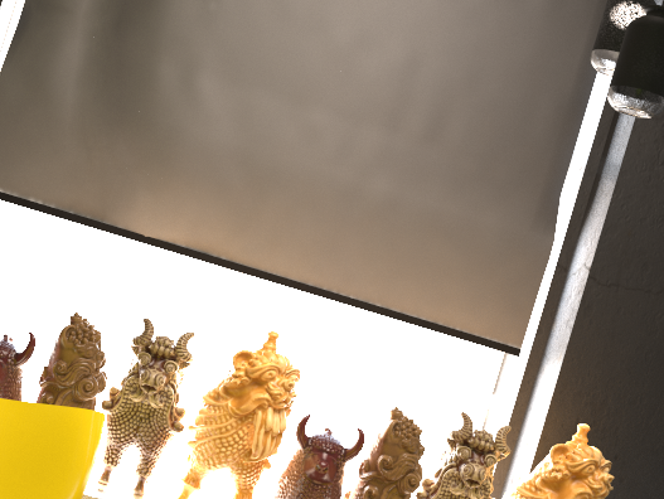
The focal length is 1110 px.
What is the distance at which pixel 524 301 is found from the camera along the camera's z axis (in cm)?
432

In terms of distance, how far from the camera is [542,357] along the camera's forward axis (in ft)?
14.2

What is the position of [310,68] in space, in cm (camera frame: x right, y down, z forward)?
(-8, -68, 417)

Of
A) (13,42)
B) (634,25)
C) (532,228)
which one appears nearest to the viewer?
(634,25)

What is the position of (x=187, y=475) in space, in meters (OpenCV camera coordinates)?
(-0.47, 0.72, 3.59)

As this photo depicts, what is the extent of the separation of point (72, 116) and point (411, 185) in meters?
1.29

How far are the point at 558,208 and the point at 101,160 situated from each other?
1.76 metres

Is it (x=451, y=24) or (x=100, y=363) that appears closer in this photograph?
(x=100, y=363)

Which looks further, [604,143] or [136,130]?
[604,143]

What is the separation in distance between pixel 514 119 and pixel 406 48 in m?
0.50

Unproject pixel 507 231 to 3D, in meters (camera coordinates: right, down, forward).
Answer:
(0.66, -0.07, 4.30)

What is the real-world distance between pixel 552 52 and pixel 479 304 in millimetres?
1004

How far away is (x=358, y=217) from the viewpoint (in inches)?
166

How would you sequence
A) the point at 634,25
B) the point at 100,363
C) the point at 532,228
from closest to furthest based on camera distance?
the point at 634,25 < the point at 100,363 < the point at 532,228

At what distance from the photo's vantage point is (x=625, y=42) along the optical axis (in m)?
2.41

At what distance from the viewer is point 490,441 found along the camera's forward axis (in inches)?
144

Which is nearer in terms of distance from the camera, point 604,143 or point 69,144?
point 69,144

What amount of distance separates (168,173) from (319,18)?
815mm

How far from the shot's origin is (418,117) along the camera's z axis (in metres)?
4.23

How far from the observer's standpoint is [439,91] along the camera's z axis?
4.24 metres

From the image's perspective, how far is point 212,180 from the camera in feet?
13.5

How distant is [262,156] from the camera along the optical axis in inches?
163

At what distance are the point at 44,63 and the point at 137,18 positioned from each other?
1.25 ft
